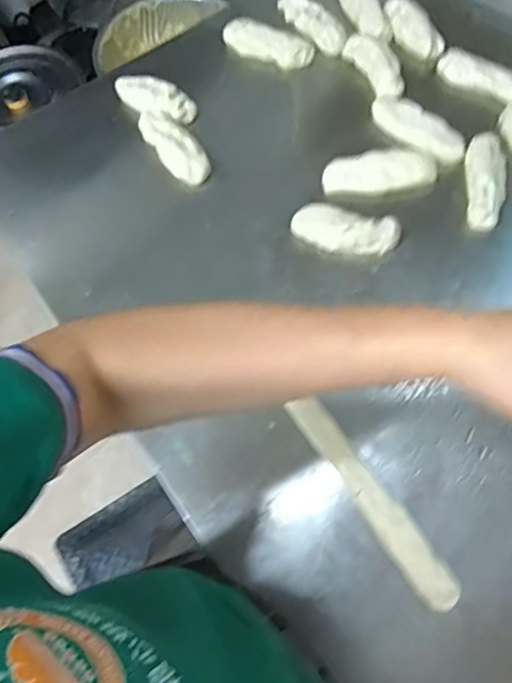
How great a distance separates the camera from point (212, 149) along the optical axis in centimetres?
121.4

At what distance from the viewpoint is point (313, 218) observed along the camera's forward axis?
2.205 ft

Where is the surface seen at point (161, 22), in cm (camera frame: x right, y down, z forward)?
(-20.0, -68.6, 130.3)

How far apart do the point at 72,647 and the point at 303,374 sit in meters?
0.171

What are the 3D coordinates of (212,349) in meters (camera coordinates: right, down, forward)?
(-0.023, 0.004, 0.341)

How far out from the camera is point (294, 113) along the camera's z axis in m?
1.155

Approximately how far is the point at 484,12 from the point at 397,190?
1.139 feet

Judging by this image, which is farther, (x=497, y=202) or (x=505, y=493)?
(x=497, y=202)

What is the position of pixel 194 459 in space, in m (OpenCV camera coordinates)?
(-0.059, 0.115, 0.606)

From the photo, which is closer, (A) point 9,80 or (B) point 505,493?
(B) point 505,493

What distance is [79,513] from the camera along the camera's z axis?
153.3 centimetres

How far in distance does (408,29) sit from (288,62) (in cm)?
16.3

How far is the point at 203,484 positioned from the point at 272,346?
0.304 metres

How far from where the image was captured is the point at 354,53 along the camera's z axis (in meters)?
0.774

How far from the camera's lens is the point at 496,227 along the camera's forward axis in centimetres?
68.2

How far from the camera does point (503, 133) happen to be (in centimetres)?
69.3

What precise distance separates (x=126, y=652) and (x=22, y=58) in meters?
1.576

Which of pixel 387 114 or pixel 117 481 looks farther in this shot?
pixel 117 481

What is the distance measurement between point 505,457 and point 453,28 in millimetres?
631

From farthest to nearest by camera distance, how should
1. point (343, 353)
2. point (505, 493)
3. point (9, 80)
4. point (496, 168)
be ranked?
point (9, 80), point (496, 168), point (505, 493), point (343, 353)

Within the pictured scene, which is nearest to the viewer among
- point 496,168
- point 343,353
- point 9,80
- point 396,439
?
point 343,353

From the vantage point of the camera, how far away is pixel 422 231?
0.704 metres

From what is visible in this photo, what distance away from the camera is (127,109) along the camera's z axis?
0.775 metres
